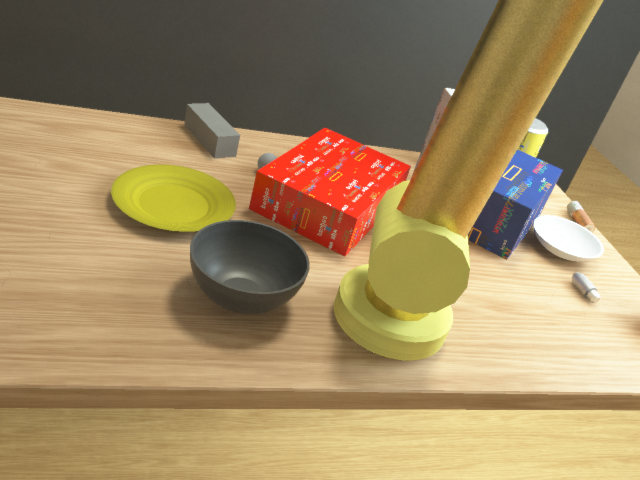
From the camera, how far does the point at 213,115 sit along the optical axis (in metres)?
1.006

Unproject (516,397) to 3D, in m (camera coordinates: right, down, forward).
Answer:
(0.213, 0.171, 0.719)

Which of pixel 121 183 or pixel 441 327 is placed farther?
pixel 121 183

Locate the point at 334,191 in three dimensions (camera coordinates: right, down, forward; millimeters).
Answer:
(19, -63, 855)

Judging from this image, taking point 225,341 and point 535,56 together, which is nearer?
point 535,56

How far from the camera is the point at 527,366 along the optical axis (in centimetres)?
75.5

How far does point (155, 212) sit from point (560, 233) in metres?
0.614

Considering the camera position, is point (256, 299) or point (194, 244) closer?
point (256, 299)

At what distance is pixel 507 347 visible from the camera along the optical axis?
0.775 m

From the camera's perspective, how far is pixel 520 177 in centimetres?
96.7

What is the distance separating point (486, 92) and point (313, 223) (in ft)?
1.082

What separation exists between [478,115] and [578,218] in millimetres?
570

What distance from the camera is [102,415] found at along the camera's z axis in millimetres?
1625

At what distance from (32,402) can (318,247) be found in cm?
39.0

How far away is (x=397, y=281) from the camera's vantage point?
0.665m

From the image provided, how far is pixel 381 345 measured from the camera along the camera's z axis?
0.697 metres

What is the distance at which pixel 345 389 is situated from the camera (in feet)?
2.156
